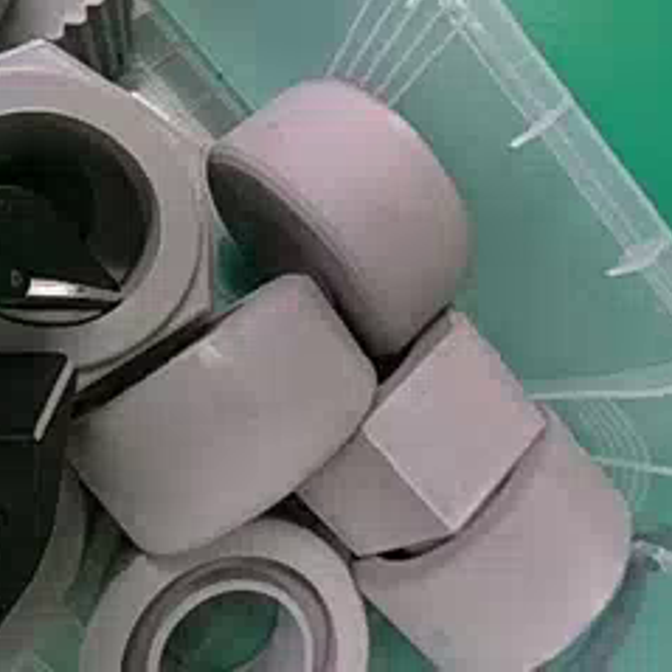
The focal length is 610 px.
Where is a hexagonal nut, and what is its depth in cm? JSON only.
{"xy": [411, 479], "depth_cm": 19.4}
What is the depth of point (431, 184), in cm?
19.0
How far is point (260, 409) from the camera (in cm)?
17.3
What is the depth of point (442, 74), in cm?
17.3
